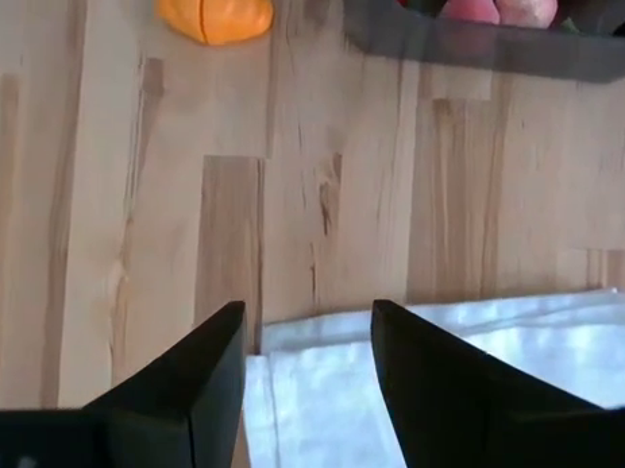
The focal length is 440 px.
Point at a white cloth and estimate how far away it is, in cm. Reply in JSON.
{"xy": [581, 339], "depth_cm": 24.5}
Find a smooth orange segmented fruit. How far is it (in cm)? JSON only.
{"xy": [218, 22], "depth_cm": 25.9}
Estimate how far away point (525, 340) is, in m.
0.248
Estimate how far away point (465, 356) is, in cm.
7.3
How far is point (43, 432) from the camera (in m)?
0.035
